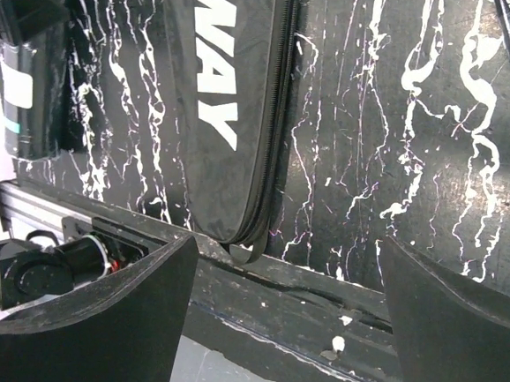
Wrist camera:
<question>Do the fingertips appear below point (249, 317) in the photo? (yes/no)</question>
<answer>No.</answer>
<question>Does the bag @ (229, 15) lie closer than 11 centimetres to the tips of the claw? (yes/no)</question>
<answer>No.</answer>
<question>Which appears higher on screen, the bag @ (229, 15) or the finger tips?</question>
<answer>The bag @ (229, 15).</answer>
